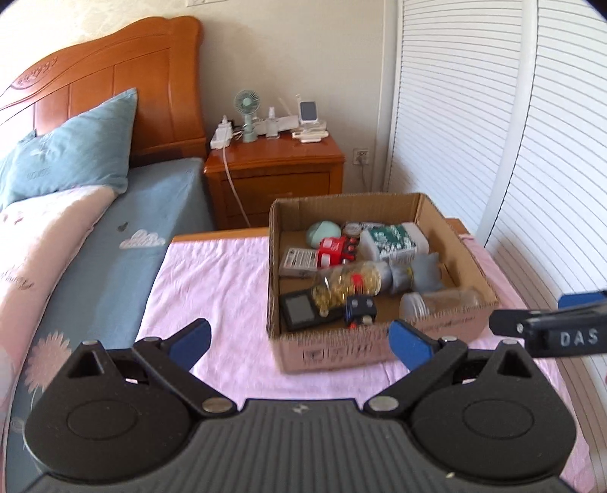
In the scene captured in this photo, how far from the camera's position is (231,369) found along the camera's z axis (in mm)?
293

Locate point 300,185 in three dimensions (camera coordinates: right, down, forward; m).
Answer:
(-0.001, -0.239, 0.961)

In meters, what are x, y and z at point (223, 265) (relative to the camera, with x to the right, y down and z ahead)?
(-0.117, 0.017, 0.421)

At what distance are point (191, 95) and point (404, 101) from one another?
0.865 meters

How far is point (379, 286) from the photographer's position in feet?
1.047

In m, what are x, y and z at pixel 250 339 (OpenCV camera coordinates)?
(-0.059, 0.101, 0.324)

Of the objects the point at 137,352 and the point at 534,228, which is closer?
the point at 137,352

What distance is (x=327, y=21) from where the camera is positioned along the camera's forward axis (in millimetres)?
886

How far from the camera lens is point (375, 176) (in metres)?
1.395

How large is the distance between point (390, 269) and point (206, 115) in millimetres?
1080

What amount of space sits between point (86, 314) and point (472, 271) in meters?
0.663

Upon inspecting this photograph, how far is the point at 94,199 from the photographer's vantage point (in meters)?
0.665

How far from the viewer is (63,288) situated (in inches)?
18.99

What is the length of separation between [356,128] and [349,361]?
1210 millimetres

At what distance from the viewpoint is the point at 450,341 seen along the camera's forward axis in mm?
96

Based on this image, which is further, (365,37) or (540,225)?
(365,37)

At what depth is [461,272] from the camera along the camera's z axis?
1.093 ft

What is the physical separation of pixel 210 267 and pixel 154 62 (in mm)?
936

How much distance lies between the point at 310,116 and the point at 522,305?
92.4 centimetres

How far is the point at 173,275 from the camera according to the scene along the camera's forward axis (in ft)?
1.336

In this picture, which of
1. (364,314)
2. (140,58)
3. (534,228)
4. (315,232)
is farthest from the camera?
(140,58)

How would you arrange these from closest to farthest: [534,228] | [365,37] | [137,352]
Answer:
[137,352] → [534,228] → [365,37]

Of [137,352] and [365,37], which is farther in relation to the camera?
[365,37]
